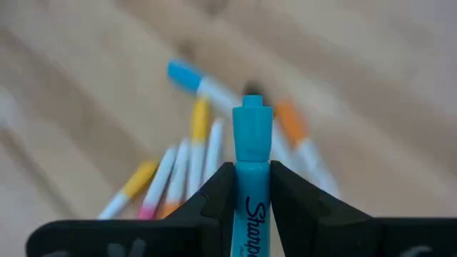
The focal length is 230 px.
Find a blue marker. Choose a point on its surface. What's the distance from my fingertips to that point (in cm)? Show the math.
Where the fingertips would meet: pixel (251, 169), depth ≈ 10.9 cm
Blue marker: pixel (253, 115), depth ≈ 9.3 cm
Forward = object depth − fingertip depth = 9.3 − 10.9 = -1.6 cm
Right of the fingertips ≈ -0.1 cm
Down from the fingertips ≈ -2.4 cm
Straight-line distance = √(forward² + right² + down²) = √((-1.6)² + (-0.1)² + (-2.4)²) = 2.9 cm
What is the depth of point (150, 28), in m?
0.23
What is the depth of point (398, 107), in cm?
16.9
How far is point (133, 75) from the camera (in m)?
0.23
